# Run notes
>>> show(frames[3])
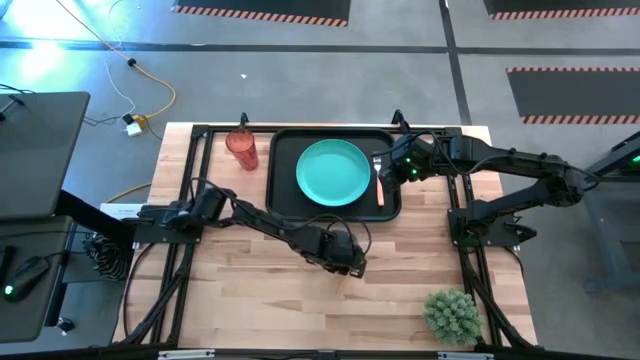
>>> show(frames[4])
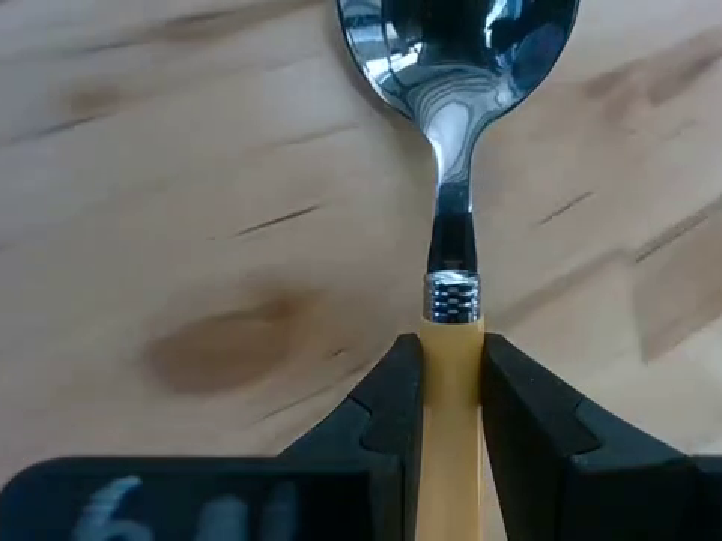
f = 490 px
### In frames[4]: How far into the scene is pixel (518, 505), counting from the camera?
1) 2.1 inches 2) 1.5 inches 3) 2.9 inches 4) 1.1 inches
3

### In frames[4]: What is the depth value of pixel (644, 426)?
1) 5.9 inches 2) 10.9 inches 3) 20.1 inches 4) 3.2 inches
1

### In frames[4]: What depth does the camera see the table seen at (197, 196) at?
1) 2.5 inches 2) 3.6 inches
2

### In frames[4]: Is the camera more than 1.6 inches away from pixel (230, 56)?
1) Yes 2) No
1

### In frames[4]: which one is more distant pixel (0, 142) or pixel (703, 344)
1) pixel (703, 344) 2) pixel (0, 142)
1

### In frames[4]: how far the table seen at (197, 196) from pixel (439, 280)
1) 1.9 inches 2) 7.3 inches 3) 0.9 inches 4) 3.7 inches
1

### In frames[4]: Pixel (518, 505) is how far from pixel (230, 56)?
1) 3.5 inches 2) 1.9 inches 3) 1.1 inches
1

